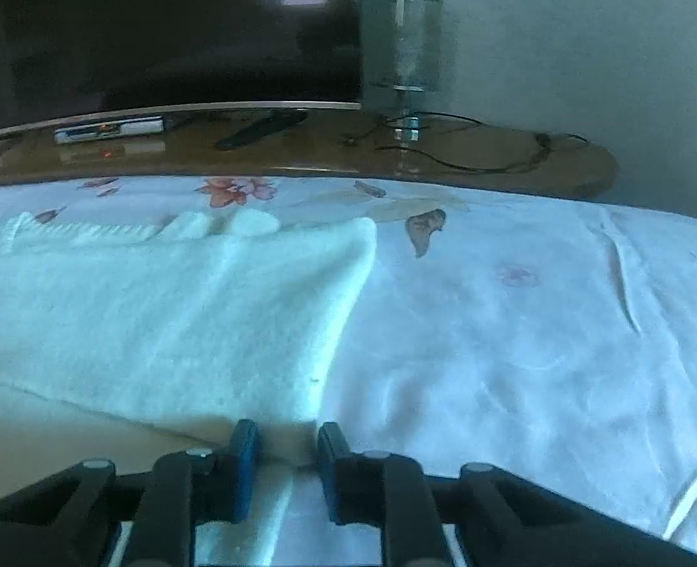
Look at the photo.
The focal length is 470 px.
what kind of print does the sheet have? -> it has a print of flowers and leaves on a pale background.
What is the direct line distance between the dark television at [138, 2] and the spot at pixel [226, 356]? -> ~32.6 in
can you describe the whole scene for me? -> a two-fingered black gripper is at the bottom, right by the edge of a pale, soft-looking cloth lying on a flower-print sheet. behind the bed there's a brown wooden surface with a dark screen, a few small items and a thin black cable. the wall at the back is plain and greyish.
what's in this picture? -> a black gripper is reaching over a pale folded cloth on a bed with a flowery sheet, with a dark tv screen behind it.
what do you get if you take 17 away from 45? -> 45 minus 17 is 28.
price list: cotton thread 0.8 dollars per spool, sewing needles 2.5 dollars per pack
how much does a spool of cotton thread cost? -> 0.8 dollars
